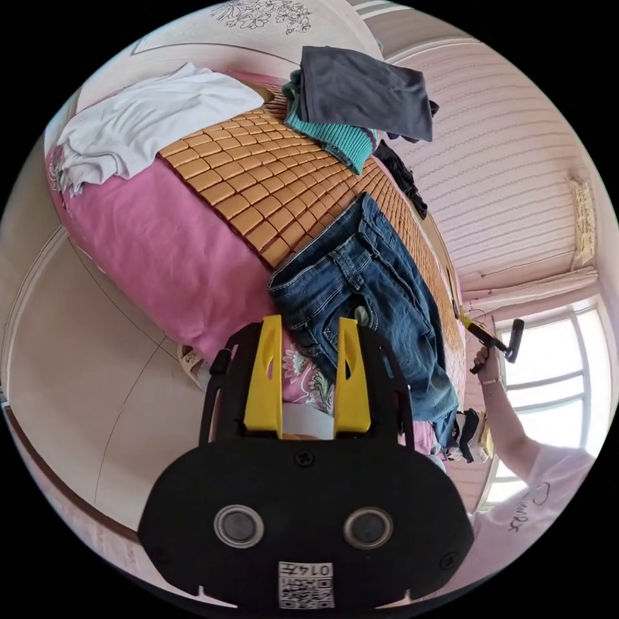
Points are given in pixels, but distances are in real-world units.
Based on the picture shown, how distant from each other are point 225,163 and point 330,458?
13.12 inches

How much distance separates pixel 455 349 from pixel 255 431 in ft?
4.749

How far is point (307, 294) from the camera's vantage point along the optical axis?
206 millimetres

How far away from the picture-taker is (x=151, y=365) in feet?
1.668

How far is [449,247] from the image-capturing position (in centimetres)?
189.6

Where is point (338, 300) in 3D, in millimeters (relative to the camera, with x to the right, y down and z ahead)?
(36, -21, 238)

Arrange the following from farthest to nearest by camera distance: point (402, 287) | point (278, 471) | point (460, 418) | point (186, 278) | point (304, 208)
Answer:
point (460, 418), point (402, 287), point (304, 208), point (186, 278), point (278, 471)

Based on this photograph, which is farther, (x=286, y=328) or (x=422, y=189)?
(x=422, y=189)

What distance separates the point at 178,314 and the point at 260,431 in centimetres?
16.7

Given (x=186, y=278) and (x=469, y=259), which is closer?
(x=186, y=278)

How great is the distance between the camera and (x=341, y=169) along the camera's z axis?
415 millimetres

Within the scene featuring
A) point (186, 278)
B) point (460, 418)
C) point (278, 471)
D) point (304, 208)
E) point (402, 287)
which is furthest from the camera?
point (460, 418)

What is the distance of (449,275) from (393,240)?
1454 millimetres

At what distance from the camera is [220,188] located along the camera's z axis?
183 mm

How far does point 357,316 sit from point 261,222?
0.183 m

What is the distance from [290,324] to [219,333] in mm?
79

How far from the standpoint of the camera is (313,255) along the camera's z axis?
246 millimetres

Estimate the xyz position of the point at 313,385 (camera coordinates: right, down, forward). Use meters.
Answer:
(0.003, 0.094, 0.236)

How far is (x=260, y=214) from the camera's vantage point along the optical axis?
0.707 ft

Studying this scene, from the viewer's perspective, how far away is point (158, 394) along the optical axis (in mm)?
505

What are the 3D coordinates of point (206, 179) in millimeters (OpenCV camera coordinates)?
(-135, -176, 171)

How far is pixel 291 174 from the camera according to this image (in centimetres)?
27.2

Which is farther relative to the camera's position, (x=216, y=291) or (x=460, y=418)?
(x=460, y=418)
